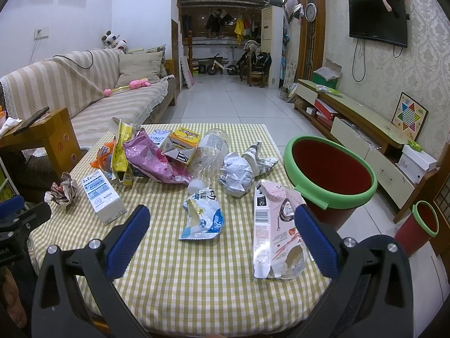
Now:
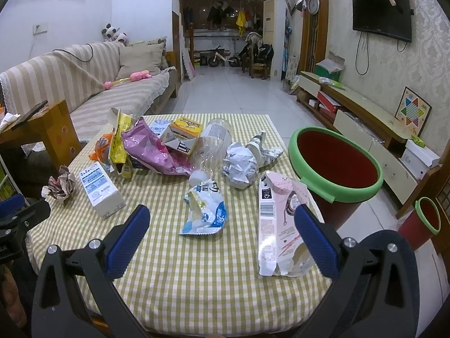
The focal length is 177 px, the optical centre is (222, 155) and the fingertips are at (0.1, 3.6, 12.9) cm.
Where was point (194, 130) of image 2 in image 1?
[192, 140]
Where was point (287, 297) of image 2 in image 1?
[281, 299]
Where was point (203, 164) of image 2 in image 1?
[201, 173]
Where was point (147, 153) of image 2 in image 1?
[148, 163]
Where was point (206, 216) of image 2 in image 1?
[203, 222]
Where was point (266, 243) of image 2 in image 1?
[261, 247]
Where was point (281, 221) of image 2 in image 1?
[274, 227]
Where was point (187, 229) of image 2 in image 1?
[186, 234]
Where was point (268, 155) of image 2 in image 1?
[264, 164]
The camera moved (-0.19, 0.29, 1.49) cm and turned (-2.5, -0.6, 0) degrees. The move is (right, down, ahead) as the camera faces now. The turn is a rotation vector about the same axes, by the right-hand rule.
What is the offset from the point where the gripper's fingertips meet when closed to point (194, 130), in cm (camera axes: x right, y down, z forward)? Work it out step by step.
Match in image 1: (192, 140)
Lens distortion: small
Without the rotation = (192, 140) rotated by (2.5, 0.6, 0) degrees = (194, 132)
Shift in y = 132 - 130 = 2 px, too small to triangulate
Depth ~ 34.5 cm
Right of the camera = (x - centre x) * depth / focal length = (194 - 222) * 34.5 / 177 = -5.5 cm
Down from the camera = (y - centre y) * depth / focal length = (130 - 155) * 34.5 / 177 = -4.9 cm
Offset = (right, down, depth) - fingertips = (-5.5, -4.9, 34.5) - (0.1, 3.6, 12.9) = (-5.6, -8.5, 21.6) cm
Is that point where the fingertips would close? no
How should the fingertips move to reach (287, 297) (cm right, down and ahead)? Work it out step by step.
Match in image 1: (281, 299)
Lens distortion: large, but it has little effect on this depth
Without the rotation = (281, 299) rotated by (2.5, 0.6, 0) degrees = (281, 287)
Shift in y = 287 - 297 = -10 px
Pixels from centre = 287 - 155 = 132 px
Depth = (focal length * move down - pixels from centre * move ahead) / shift = (177 * 0.29 - 132 * 1.49) / (-10) = (51.33 - 196.68) / (-10) = -145.35 / (-10) = 14.5 cm
Right of the camera ~ 7.5 cm
Down from the camera ~ 16.5 cm
Offset = (right, down, depth) - fingertips = (7.5, 16.5, 14.5) - (0.1, 3.6, 12.9) = (7.4, 12.9, 1.6) cm
Is that point where the fingertips would close? no
